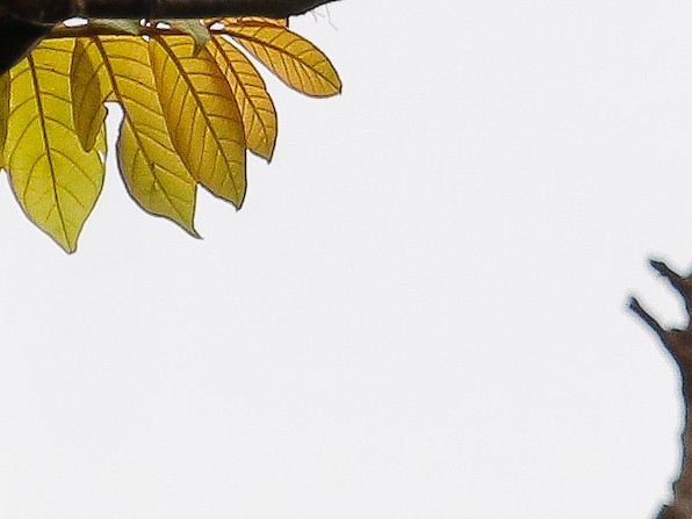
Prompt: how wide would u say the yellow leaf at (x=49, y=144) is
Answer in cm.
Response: Approx. 2.3 centimeters

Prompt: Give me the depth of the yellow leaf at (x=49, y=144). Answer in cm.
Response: Approx. 55.6 centimeters

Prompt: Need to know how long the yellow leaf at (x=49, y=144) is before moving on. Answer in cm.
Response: Approx. 5.0 centimeters

